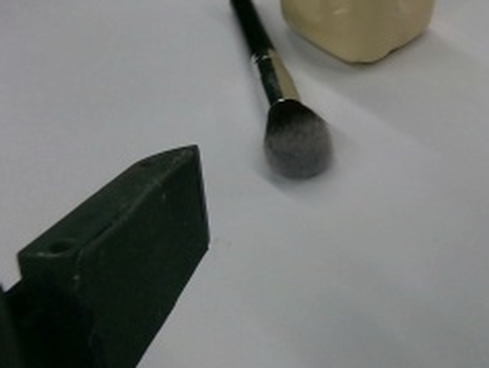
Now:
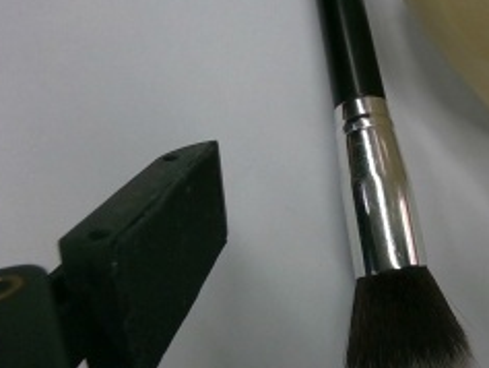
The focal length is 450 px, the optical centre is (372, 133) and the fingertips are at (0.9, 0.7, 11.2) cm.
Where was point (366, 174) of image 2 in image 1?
[269, 69]
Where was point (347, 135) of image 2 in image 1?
[257, 63]
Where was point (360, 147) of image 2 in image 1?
[264, 63]
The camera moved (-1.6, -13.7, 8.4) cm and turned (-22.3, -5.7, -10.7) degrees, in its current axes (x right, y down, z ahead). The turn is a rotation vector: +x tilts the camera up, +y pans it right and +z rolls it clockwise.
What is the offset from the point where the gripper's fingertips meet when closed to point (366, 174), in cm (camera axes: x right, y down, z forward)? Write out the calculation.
In image 1: (269, 69)
Lens distortion: small
With the camera's turn undone = (269, 69) rotated by (22.3, 5.7, 10.7) degrees = (337, -144)
Shift in y = -144 - 174 = -318 px
Pixels from centre = -144 - 133 = -277 px
Depth = (focal length · move down - pixels from centre · move ahead) / shift = (450 · (-13.7) - (-277) · 8.4) / (-318) = (-6165 - (-2326.8)) / (-318) = -3838.2 / (-318) = 12.1 cm
Right of the camera = (x - centre x) · depth / focal length = (366 - 372) · 12.1 / 450 = -0.2 cm
Down from the camera = (y - centre y) · depth / focal length = (174 - 133) · 12.1 / 450 = 1.1 cm
Offset = (right, down, depth) - fingertips = (-0.2, 1.1, 12.1) - (0.9, 0.7, 11.2) = (-1.1, 0.4, 0.9) cm
Between the fingers? maybe
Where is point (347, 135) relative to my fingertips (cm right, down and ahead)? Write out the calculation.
In image 1: (257, 63)
Lens distortion: small
With the camera's turn undone = (257, 63) rotated by (22.3, 5.7, 10.7) degrees = (324, -155)
Shift in y = -155 - 135 = -290 px
Pixels from centre = -155 - 133 = -288 px
Depth = (focal length · move down - pixels from centre · move ahead) / shift = (450 · (-13.7) - (-288) · 8.4) / (-290) = (-6165 - (-2419.2)) / (-290) = -3745.8 / (-290) = 12.9 cm
Right of the camera = (x - centre x) · depth / focal length = (347 - 372) · 12.9 / 450 = -0.7 cm
Down from the camera = (y - centre y) · depth / focal length = (135 - 133) · 12.9 / 450 = 0.1 cm
Offset = (right, down, depth) - fingertips = (-0.7, 0.1, 12.9) - (0.9, 0.7, 11.2) = (-1.6, -0.6, 1.7) cm
Between the fingers? no
